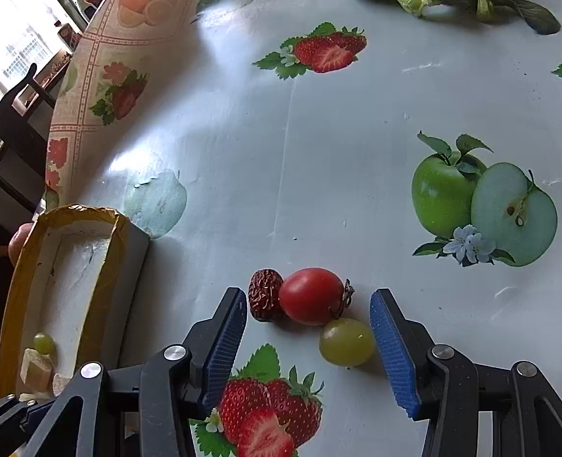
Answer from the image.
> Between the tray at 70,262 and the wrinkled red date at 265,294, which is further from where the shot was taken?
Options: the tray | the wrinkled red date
the tray
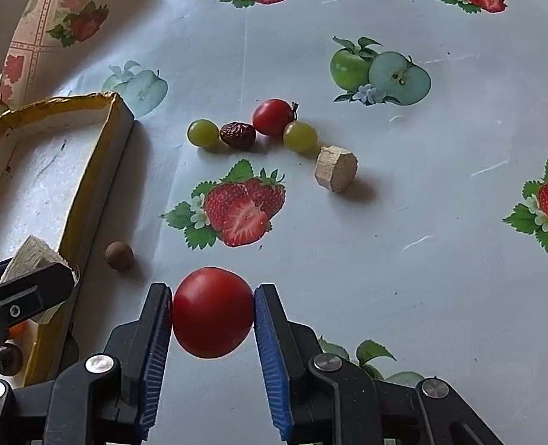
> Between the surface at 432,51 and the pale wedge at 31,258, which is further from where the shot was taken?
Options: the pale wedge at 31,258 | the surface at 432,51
the surface at 432,51
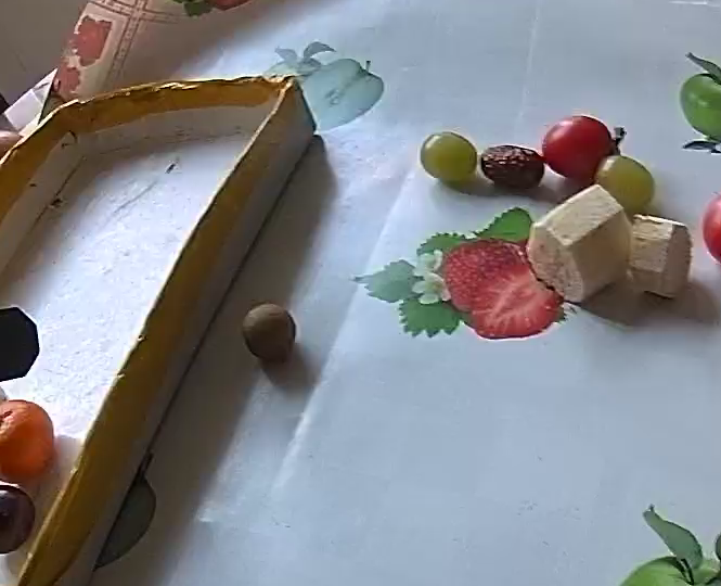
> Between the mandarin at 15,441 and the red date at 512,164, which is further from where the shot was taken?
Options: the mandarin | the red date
the red date
